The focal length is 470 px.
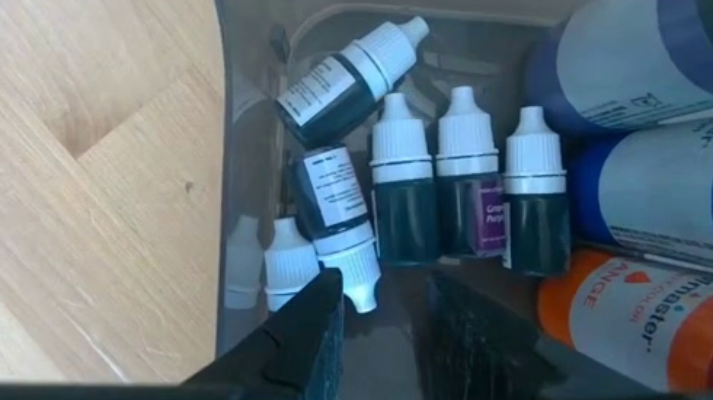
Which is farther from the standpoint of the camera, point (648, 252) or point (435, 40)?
point (435, 40)

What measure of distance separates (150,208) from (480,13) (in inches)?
4.66

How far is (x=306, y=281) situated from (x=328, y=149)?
3.7cm

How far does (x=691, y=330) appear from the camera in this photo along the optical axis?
0.091 metres

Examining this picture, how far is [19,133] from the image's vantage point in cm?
14.2

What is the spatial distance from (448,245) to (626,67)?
2.36 inches

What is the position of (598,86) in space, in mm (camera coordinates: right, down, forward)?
(57, -27, 114)

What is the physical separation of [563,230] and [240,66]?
104 mm

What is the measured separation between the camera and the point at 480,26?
0.486ft

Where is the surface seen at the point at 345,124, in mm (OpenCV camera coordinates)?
(-3, -21, 133)

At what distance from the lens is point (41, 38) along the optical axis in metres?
0.142

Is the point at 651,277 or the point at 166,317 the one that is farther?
the point at 166,317

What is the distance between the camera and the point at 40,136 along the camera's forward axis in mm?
142

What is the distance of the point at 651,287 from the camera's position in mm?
106

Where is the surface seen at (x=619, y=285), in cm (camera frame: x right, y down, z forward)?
(6.2, 2.0, 11.4)

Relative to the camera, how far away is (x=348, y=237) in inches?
5.14

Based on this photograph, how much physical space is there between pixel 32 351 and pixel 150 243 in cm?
5.1

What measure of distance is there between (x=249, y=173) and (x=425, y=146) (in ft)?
0.178

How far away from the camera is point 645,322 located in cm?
10.1

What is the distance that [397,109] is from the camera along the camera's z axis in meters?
0.132

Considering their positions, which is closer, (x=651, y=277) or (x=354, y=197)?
(x=651, y=277)
